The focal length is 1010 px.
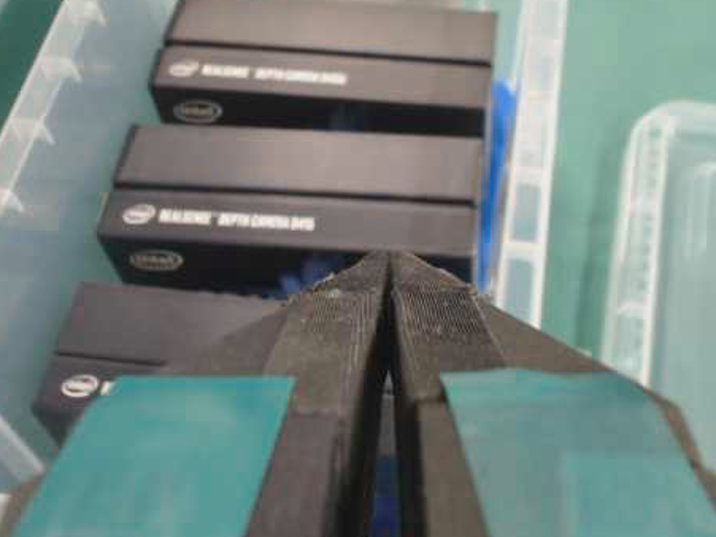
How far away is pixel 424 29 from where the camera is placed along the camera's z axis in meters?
0.434

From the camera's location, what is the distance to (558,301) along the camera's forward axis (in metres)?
0.481

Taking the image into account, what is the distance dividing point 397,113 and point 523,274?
0.127 metres

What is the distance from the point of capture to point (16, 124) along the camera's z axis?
36.2cm

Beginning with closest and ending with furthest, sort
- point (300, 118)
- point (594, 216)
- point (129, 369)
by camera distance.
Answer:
point (129, 369) → point (300, 118) → point (594, 216)

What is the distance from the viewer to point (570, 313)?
1.562 ft

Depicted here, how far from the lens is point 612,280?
48.3 centimetres

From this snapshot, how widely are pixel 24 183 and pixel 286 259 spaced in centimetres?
9.8

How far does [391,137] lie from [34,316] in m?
0.152

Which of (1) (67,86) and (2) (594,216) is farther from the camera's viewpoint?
(2) (594,216)

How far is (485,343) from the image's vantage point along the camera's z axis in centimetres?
10.3

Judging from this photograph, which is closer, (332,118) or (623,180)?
(332,118)

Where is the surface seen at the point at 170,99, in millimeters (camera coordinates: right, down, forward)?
(-80, -72, 430)

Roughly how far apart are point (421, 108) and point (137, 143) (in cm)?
11.6

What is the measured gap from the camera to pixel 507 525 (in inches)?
2.70

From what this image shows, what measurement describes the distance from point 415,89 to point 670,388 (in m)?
0.177

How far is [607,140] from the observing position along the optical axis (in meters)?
0.533

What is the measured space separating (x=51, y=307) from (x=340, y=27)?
0.170m

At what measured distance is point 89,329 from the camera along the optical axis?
36.4 cm

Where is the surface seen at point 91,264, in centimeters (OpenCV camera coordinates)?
(-10.8, -0.2, 41.1)

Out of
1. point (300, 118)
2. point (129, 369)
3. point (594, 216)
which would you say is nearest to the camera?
point (129, 369)

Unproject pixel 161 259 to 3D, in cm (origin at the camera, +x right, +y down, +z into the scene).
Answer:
(-7.6, -0.3, 39.3)
